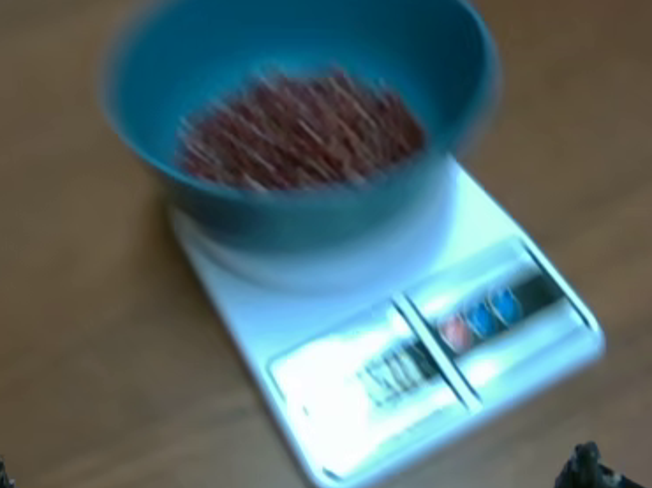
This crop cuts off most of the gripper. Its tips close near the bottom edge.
Q1. gripper axis vs the scale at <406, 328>: inside 4 centimeters?
A) Yes B) No
A1. B

Q2. Is the bowl at <370, 18> inside 10 centimeters of the manipulator's finger tips?
A) Yes B) No
A2. B

Q3. What's the remaining forward stroke to the scale?
A) 47.5 centimeters B) 22.9 centimeters C) 33.0 centimeters D) 15.8 centimeters
A3. D

